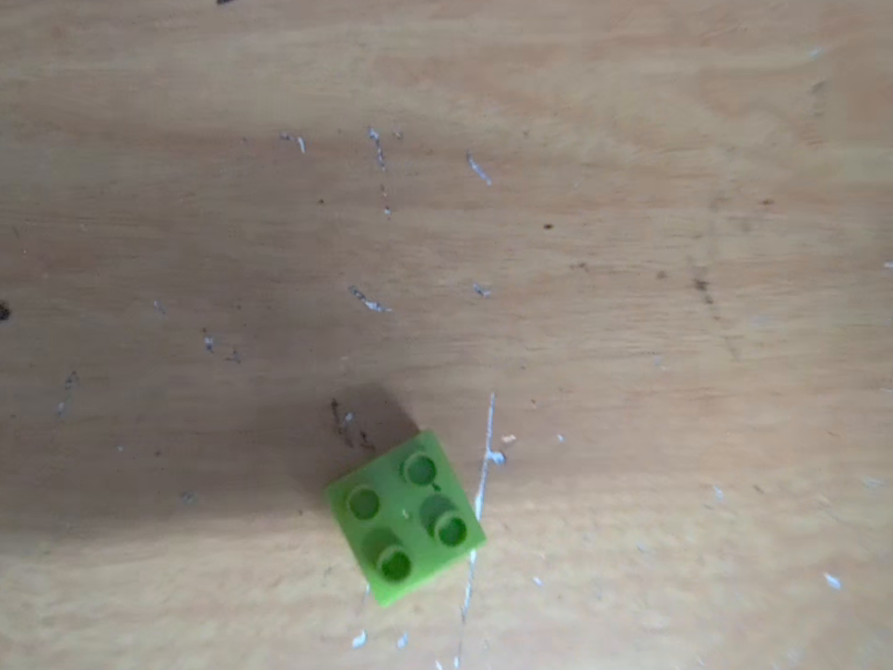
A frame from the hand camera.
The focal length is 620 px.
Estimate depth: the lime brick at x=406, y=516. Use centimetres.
Approx. 15.6 cm
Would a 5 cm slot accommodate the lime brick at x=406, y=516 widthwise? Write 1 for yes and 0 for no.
1
